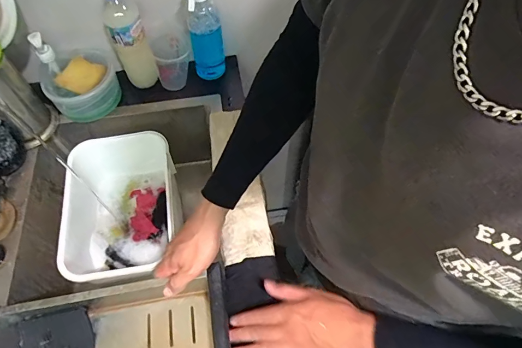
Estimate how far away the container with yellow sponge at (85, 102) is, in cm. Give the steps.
Endpoints: (40, 86), (120, 86)
Real span ≈ 16.1 cm
Span in the image = 120 − 40 = 80 px
Focal length ≈ 350 px
Distance = focal length × real span ÷ span in the image = 350 × 16.1 ÷ 80 = 70.4 cm
